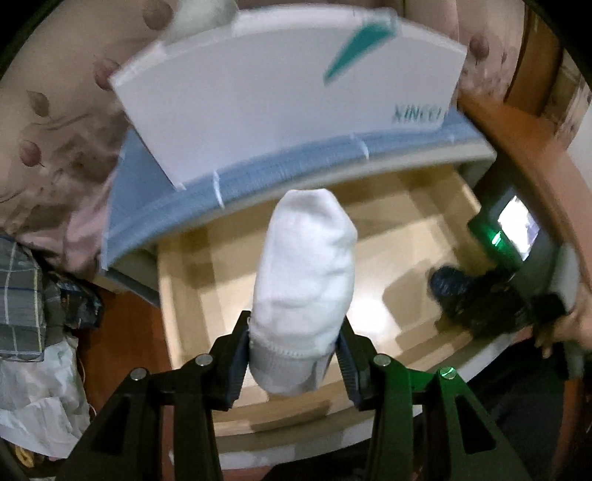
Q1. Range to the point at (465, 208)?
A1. It's 25.3 cm away.

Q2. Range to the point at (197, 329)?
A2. It's 23.3 cm away.

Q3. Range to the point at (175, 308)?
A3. It's 20.3 cm away.

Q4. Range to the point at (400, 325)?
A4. It's 25.2 cm away.

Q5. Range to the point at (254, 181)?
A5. It's 16.5 cm away.

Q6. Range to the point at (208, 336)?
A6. It's 25.5 cm away.

